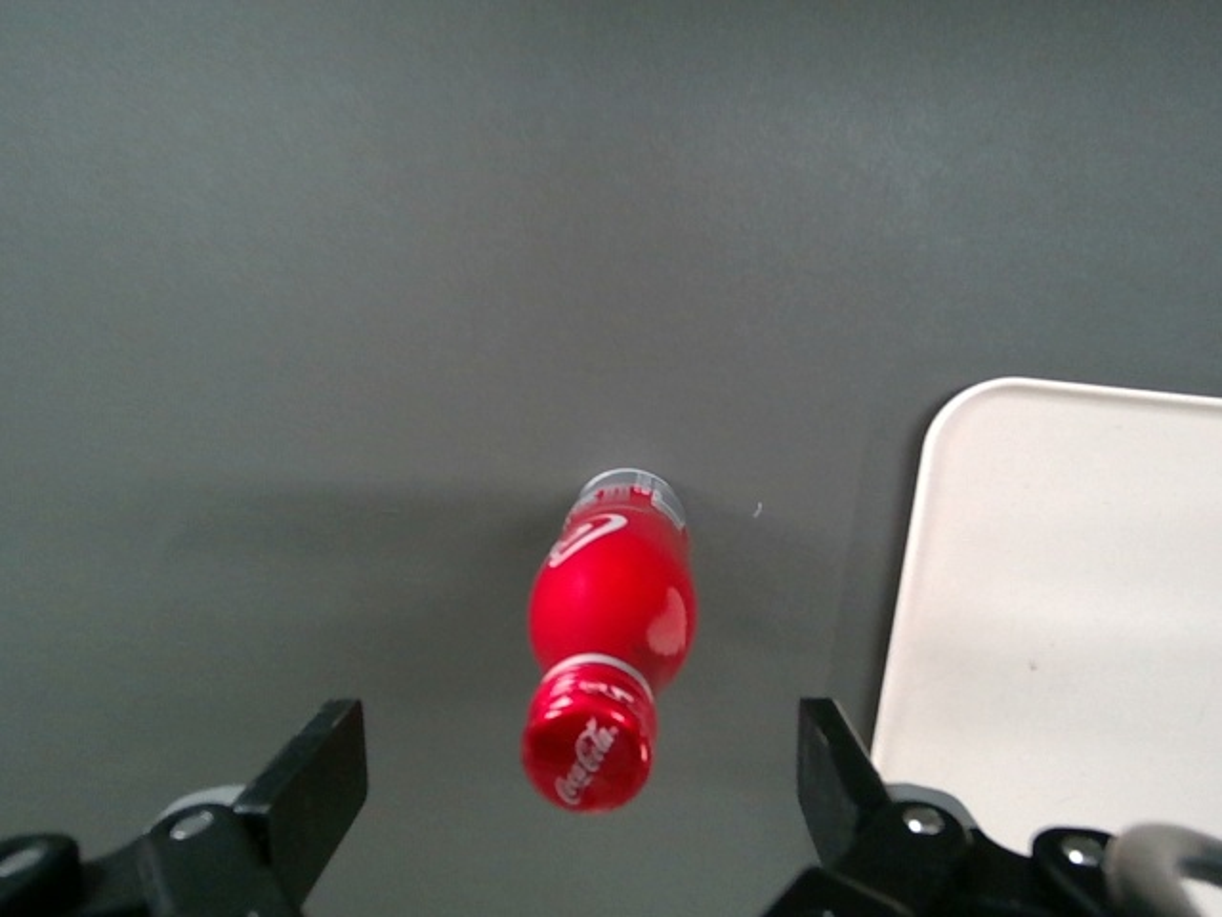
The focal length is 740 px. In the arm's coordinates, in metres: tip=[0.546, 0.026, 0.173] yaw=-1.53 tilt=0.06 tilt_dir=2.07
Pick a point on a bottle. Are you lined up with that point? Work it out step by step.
Bottle: at (613, 597)
Where the gripper would land: (573, 712)
Offset right in the picture ≈ 0.006 m
Offset up in the picture ≈ 0.009 m
Picture right, in the arm's axes = (cos(yaw), sin(yaw)) = (cos(-1.53), sin(-1.53)) = (0.041, -0.999)
Picture up, in the arm's axes = (-sin(yaw), cos(yaw)) = (0.999, 0.041)
Move = offset right * picture right + offset up * picture up = 0.006 * (0.041, -0.999) + 0.009 * (0.999, 0.041) = (0.009, -0.006) m
Goal = tip + move = (0.546, 0.026) + (0.009, -0.006) = (0.555, 0.020) m
Distance to move = sqrt(0.009^2 + (-0.006)^2) = 0.011 m
Lined up (within 0.02 m)? 0.011 < 0.02, so yes
